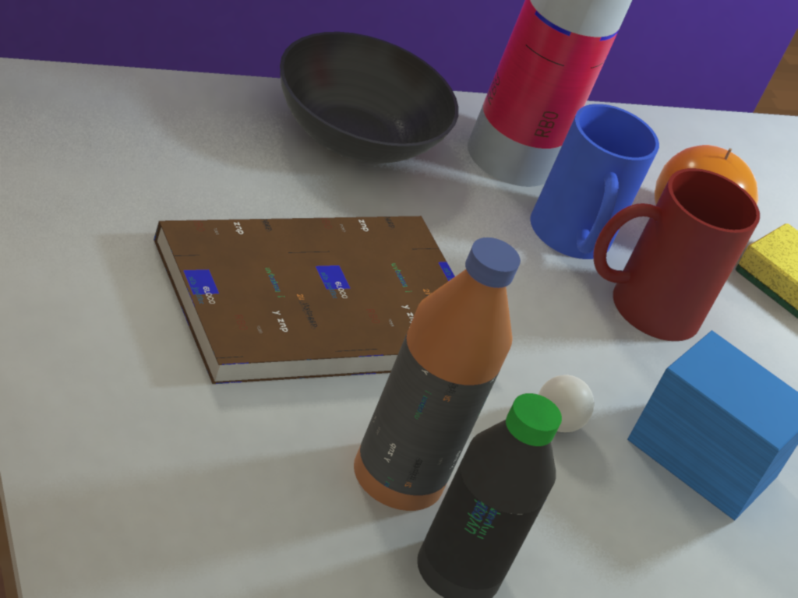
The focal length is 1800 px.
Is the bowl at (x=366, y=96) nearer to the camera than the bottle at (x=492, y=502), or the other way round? the bottle
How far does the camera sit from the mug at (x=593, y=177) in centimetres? 136 centimetres
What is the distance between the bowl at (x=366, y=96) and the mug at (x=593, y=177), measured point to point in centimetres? 22 centimetres
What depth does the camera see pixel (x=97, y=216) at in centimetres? 128 centimetres
